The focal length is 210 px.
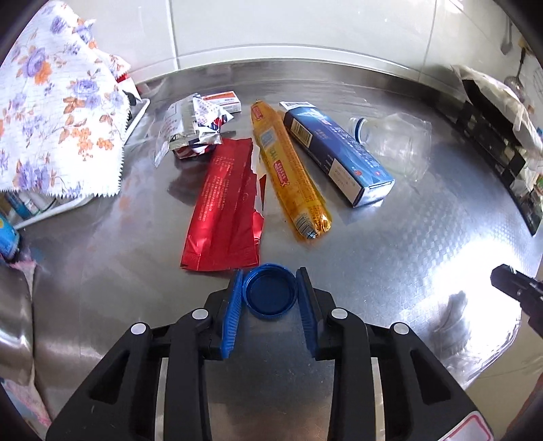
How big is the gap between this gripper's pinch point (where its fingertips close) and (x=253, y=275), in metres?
0.015

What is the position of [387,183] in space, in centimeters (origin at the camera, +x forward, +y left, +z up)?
(14.6, -9.4, 3.2)

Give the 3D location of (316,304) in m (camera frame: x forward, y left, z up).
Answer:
(0.085, -0.021, -0.036)

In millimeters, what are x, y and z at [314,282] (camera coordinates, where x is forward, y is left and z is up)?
(127, -29, -38)

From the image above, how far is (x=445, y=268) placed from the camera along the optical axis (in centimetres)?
12.8

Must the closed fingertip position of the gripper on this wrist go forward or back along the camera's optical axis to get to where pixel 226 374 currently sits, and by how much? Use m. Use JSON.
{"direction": "back", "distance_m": 0.036}

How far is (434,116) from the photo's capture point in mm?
331

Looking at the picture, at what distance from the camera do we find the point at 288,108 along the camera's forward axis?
0.208 metres

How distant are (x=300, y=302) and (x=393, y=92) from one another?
542mm

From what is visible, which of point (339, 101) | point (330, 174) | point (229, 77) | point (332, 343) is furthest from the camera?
point (229, 77)

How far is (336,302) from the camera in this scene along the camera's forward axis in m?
0.119

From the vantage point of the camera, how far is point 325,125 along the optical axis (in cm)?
18.6

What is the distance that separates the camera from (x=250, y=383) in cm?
9.2

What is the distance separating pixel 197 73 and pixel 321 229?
0.366 m

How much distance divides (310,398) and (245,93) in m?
0.390

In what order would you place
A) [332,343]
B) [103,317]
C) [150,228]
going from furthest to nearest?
[150,228], [103,317], [332,343]

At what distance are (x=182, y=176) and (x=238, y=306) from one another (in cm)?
13.5

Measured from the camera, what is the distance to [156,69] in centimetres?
26.5

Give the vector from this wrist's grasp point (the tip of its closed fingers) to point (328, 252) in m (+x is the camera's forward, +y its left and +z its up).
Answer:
(0.009, -0.040, 0.014)

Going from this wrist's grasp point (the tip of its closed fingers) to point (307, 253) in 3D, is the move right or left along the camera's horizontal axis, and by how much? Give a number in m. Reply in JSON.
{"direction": "right", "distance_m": 0.026}

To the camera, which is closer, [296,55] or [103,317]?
[103,317]

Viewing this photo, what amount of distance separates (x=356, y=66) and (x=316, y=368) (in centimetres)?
50.4

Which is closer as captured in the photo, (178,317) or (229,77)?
(178,317)

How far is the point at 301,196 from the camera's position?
142 millimetres

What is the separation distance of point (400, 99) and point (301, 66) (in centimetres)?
24.6

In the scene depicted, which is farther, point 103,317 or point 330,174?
point 330,174

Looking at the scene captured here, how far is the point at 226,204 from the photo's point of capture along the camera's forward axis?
0.148 meters
